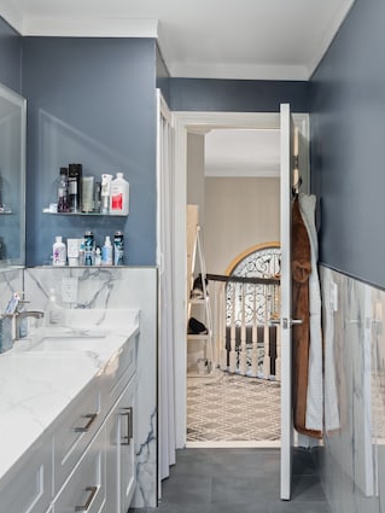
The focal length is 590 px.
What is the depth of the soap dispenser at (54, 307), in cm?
296.5
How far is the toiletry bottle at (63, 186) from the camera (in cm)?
295.9
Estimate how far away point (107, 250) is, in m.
3.02
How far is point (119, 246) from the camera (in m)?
3.03
